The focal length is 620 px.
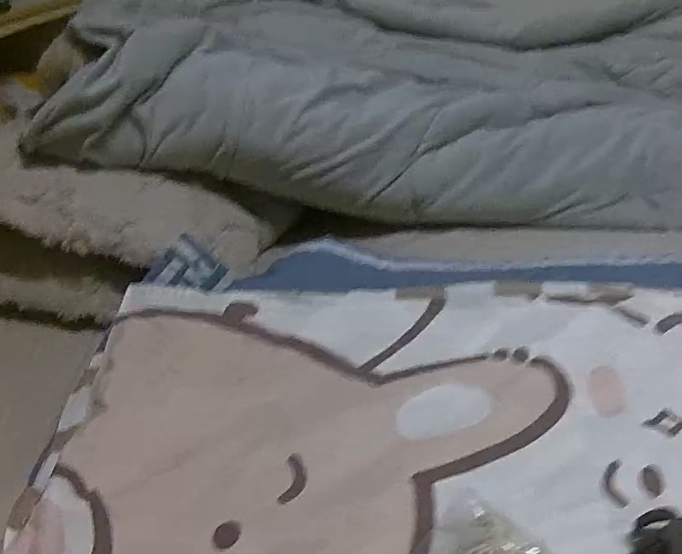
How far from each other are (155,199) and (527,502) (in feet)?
1.48

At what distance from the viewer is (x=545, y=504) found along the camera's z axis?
0.32 m

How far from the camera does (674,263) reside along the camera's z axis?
0.56 m

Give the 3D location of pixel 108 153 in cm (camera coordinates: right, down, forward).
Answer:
(-23.1, -13.1, 57.8)

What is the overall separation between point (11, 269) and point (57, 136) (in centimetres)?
14.7

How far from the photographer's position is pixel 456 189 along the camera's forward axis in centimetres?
64.9

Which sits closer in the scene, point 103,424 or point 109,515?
point 109,515

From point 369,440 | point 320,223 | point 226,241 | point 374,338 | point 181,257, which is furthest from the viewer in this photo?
point 320,223

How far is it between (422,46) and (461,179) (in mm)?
268

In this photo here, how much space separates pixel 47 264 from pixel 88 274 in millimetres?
52

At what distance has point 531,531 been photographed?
12.16 inches

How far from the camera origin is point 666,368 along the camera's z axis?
40.8cm

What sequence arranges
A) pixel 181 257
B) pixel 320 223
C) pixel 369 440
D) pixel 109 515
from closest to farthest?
1. pixel 109 515
2. pixel 369 440
3. pixel 181 257
4. pixel 320 223

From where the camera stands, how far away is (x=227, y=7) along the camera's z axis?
800 mm

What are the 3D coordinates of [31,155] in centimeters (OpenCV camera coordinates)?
(-32.2, -14.1, 57.7)

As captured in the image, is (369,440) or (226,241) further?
(226,241)

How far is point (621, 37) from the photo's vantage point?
0.91m

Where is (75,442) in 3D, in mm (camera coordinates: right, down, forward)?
(-182, 101, 379)

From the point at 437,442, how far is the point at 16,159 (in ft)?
1.66

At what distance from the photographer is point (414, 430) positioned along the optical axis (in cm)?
39.3

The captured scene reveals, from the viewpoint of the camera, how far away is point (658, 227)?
644 mm

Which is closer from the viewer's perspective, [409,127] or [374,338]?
[374,338]

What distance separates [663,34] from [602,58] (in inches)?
6.18
